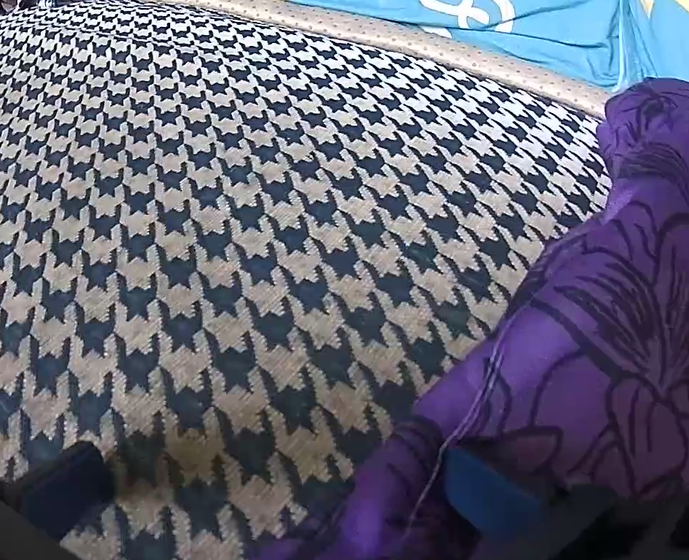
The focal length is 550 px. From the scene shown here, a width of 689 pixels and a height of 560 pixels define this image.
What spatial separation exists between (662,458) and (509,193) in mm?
152

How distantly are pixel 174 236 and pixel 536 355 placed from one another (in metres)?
0.150

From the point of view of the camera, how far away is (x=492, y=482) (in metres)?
0.106

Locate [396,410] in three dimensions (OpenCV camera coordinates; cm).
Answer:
(1.7, 4.1, 16.7)

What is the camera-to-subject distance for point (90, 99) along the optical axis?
0.305 m

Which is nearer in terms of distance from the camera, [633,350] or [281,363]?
[633,350]

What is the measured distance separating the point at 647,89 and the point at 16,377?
0.312 meters

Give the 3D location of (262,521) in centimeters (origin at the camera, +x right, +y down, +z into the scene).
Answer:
(-2.1, 6.4, 13.4)

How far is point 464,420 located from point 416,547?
0.036 metres

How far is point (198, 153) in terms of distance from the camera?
10.35 inches

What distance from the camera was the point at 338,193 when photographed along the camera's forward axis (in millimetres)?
245

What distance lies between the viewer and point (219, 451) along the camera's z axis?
0.148 metres

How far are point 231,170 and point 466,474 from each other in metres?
0.186

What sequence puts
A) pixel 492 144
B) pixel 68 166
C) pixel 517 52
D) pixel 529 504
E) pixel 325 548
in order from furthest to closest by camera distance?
pixel 517 52
pixel 492 144
pixel 68 166
pixel 325 548
pixel 529 504

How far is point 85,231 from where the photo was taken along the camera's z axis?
0.706 ft

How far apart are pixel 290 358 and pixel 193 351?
32mm

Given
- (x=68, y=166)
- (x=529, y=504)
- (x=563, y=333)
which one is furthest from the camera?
(x=68, y=166)

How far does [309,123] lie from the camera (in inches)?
11.37

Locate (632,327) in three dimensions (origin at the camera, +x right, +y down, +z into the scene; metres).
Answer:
(0.081, 0.012, 0.138)

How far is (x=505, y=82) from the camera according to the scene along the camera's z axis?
14.03 inches

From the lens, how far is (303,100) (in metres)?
0.307

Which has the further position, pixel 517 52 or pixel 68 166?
pixel 517 52

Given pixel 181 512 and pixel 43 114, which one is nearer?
pixel 181 512
